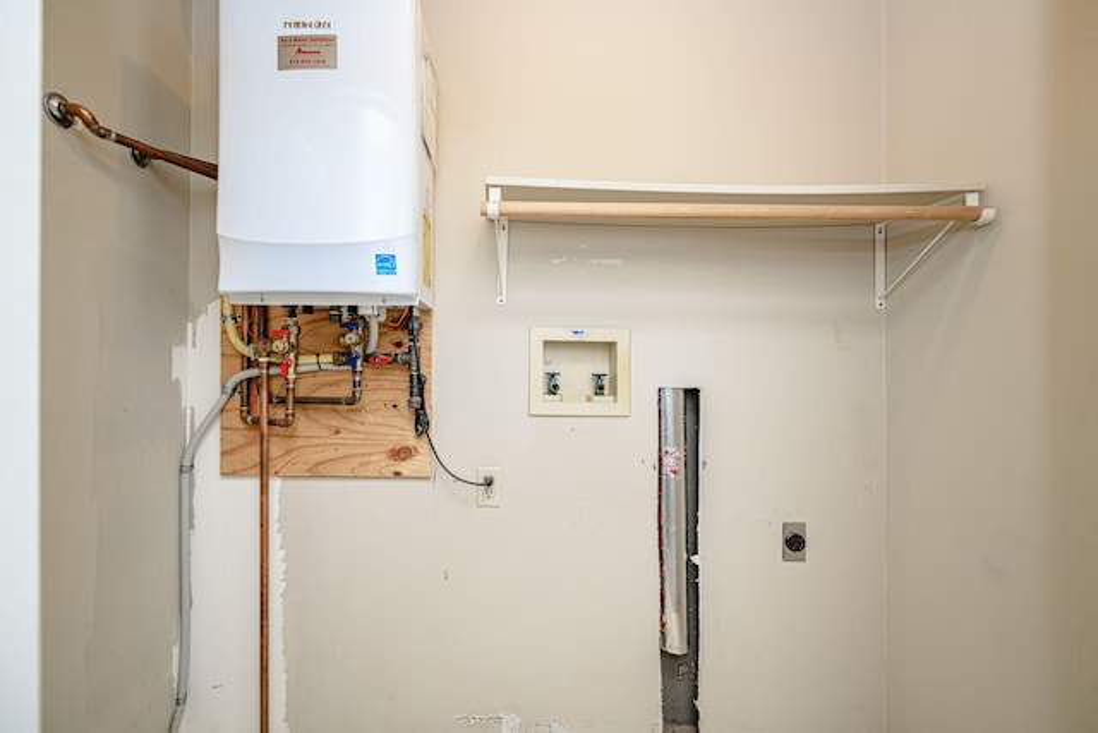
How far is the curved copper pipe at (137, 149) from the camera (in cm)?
98.8
